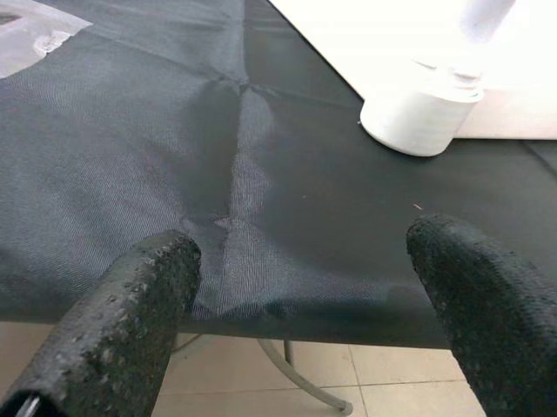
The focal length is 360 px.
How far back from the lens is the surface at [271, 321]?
122 millimetres.
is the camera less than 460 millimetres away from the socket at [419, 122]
Yep.
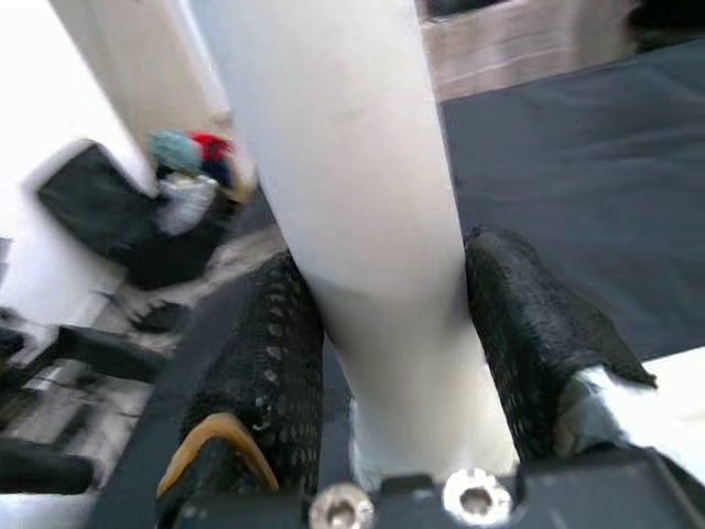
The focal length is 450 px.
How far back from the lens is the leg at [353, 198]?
69 millimetres.
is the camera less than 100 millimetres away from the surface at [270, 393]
Yep.
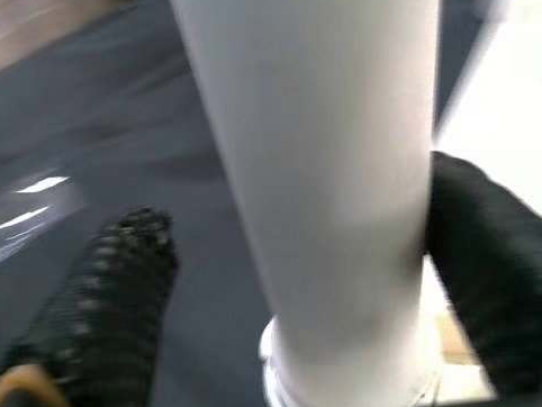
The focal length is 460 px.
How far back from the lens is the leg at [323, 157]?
67 millimetres.
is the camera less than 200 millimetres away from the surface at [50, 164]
Nope.
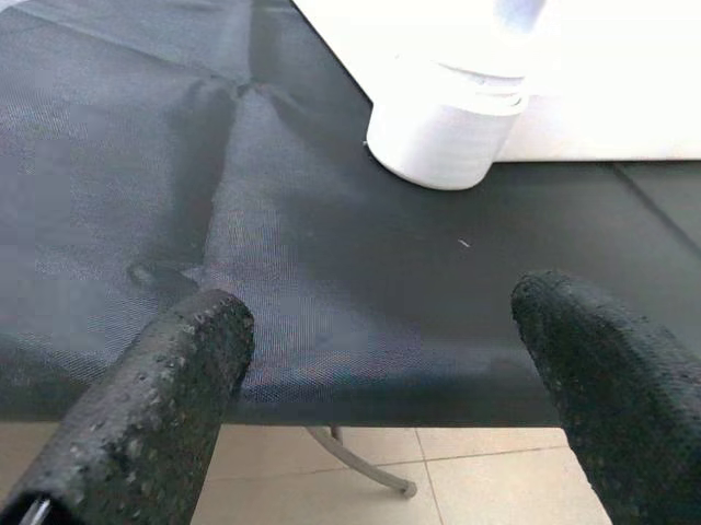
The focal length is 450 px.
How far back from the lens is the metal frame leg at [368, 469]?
751 millimetres.
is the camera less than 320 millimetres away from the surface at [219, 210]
Yep.
